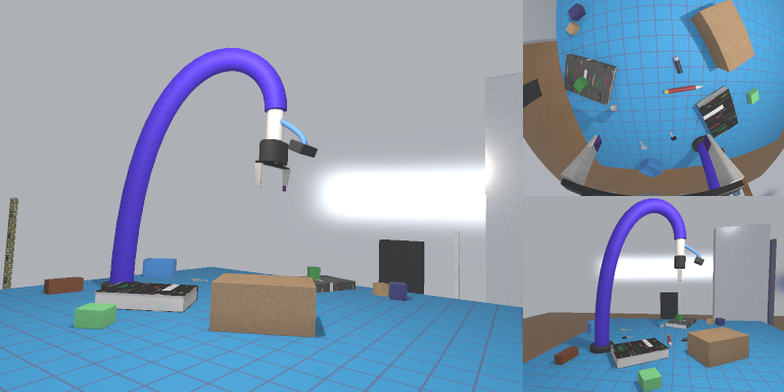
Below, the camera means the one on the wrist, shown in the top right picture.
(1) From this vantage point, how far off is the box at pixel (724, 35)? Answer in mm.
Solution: about 215 millimetres
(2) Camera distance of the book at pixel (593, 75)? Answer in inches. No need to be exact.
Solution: about 13 inches
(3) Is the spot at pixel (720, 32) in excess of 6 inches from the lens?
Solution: yes
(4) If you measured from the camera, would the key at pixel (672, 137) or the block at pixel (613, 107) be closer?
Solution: the block
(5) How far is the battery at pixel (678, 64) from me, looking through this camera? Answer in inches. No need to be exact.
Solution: about 12 inches
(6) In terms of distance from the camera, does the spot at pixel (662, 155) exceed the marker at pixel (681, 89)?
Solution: yes
